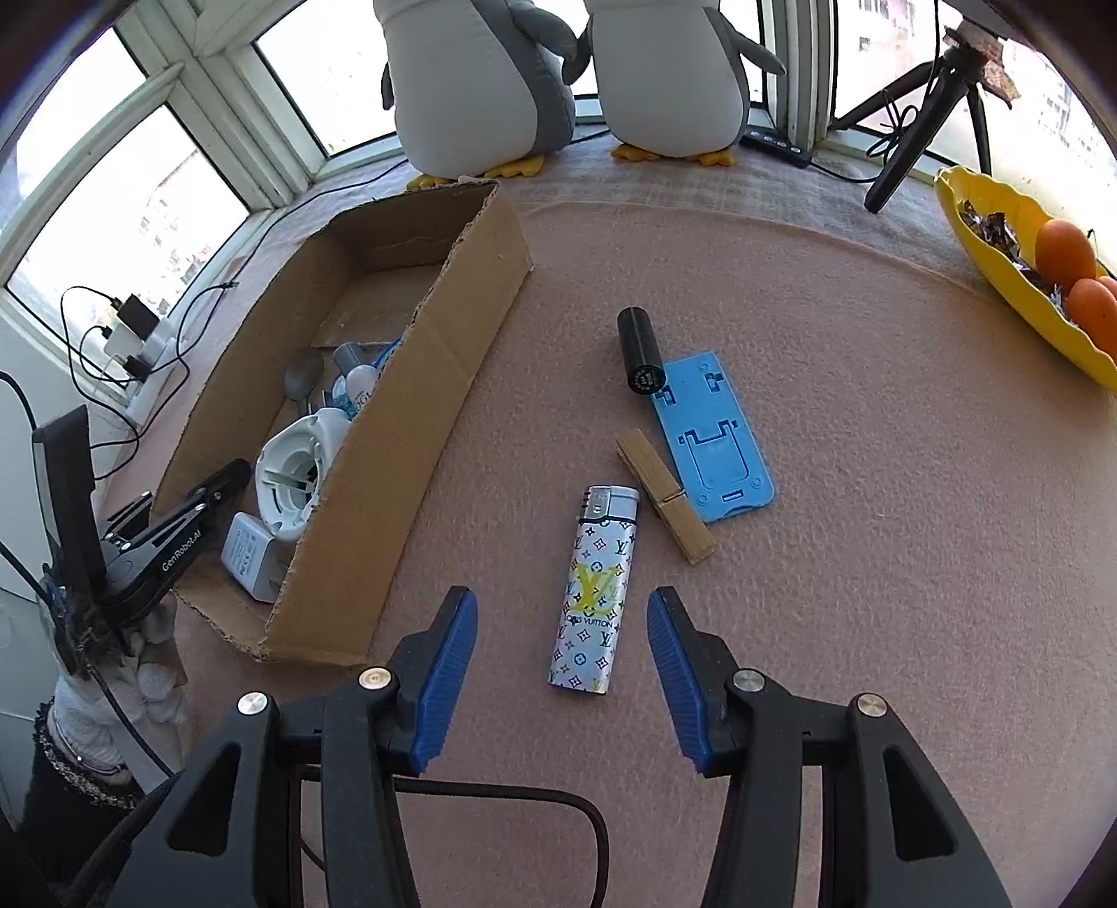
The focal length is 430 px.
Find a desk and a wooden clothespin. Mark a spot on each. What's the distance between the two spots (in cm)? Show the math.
Desk: at (873, 489), depth ≈ 15.3 cm
Wooden clothespin: at (667, 496), depth ≈ 16.3 cm
Offset across the image ≈ 9.6 cm
Depth offset = 16.3 - 15.3 = 1.0 cm
Straight-line distance = √(offset across the image² + depth offset²) = √(9.6² + 1.0²) = 9.7 cm
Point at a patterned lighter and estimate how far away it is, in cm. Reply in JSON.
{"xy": [594, 594], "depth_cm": 15.8}
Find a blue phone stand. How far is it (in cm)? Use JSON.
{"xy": [713, 434], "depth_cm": 17.5}
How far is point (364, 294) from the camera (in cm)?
27.7
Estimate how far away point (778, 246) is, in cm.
21.5
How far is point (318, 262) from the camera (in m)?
0.255
